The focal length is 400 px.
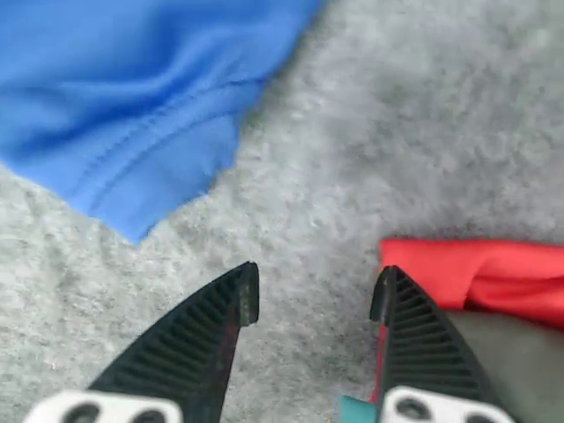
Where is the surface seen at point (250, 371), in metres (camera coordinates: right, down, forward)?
(-0.021, 0.084, 0.210)

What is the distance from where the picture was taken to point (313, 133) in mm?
147

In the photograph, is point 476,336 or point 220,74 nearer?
point 220,74

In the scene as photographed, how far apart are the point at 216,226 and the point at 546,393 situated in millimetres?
133

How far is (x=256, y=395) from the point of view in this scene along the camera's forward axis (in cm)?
21.9

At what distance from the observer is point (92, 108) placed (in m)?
0.116

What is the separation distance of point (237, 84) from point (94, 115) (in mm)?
42

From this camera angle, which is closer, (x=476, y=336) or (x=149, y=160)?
(x=149, y=160)

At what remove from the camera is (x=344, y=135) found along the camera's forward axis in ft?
0.481

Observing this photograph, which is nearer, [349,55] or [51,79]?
[51,79]

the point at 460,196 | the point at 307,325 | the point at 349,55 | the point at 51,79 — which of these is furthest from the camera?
the point at 307,325

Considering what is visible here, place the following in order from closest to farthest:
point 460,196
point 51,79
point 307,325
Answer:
point 51,79 → point 460,196 → point 307,325

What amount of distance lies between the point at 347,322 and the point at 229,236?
0.071 meters

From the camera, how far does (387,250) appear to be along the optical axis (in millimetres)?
160

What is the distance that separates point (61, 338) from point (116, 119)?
0.479ft

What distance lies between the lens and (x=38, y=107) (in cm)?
11.4

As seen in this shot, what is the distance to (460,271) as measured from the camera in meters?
0.149

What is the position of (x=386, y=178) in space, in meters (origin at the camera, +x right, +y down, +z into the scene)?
(0.037, -0.013, 0.154)

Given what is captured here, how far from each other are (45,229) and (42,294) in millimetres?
39

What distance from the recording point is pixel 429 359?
8.9cm

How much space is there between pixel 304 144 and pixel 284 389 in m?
0.139

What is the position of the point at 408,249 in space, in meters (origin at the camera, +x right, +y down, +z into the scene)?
(0.047, 0.015, 0.157)

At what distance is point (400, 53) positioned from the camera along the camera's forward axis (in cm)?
13.2
